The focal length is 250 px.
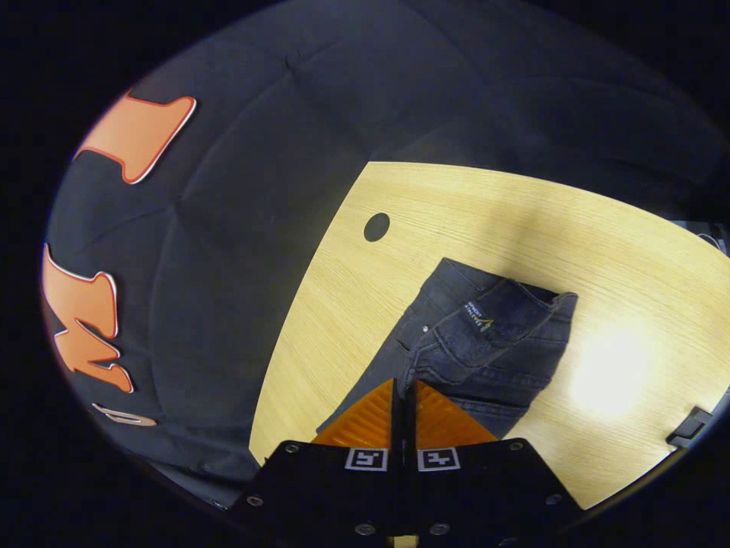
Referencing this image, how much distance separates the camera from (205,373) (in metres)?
0.407

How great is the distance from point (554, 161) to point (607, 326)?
0.625 meters

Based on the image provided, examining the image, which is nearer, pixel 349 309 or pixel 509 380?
pixel 509 380

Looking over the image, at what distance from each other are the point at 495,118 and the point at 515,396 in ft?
2.197

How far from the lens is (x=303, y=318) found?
17.62 inches

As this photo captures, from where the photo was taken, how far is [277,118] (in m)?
0.297

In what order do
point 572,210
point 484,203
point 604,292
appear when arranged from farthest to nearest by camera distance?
point 484,203 → point 572,210 → point 604,292

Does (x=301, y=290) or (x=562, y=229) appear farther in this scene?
(x=301, y=290)

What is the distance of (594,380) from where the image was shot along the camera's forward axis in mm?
120

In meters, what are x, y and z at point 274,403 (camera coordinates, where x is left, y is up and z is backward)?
(0.217, -0.326, -0.455)

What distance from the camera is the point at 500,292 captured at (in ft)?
0.667

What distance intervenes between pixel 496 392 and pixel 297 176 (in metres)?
0.440

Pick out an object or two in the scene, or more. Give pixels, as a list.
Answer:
- jeans (458,358)

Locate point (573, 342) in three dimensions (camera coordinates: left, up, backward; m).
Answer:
(-0.182, -0.069, -0.149)

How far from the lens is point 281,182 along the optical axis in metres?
0.366

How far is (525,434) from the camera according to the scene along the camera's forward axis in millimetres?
144

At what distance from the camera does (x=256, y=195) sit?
35.0 centimetres

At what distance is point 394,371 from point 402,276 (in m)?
0.137
